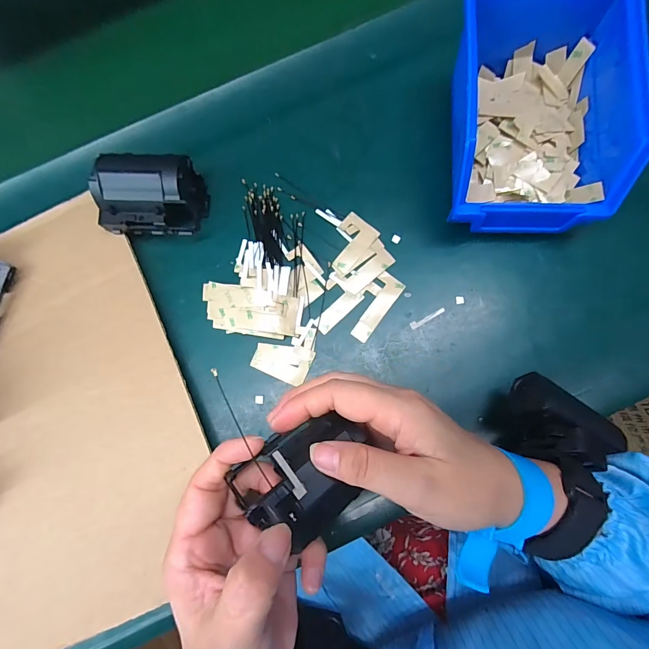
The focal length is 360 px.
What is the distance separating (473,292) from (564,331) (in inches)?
2.95

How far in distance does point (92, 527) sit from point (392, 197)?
1.084 feet

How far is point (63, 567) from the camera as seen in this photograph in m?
0.25

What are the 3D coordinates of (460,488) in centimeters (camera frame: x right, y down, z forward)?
(6.1, 7.4, 15.2)

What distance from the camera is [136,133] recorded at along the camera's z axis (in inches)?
11.75

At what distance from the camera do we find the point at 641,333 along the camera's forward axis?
0.25 m

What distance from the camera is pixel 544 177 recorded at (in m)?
0.26

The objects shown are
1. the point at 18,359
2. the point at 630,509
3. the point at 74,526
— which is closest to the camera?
the point at 630,509

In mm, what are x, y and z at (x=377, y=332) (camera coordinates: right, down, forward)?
(41, 8, 269)

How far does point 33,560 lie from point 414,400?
0.29m

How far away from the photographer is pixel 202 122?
1.011 ft

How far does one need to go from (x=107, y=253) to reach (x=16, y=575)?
0.785 ft

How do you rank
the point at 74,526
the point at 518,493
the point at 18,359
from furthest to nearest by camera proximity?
1. the point at 18,359
2. the point at 74,526
3. the point at 518,493

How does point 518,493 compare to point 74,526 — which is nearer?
point 518,493

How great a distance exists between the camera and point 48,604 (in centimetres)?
24.4

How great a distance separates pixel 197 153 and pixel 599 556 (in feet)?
1.25

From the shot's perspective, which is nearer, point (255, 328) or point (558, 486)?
point (558, 486)

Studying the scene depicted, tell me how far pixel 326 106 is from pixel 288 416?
261 millimetres

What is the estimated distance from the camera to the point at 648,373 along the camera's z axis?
0.783 ft

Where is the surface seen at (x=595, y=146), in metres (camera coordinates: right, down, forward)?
(0.189, -0.122, 0.251)

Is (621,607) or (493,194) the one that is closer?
(621,607)

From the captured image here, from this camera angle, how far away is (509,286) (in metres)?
0.27

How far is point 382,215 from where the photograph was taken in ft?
0.94
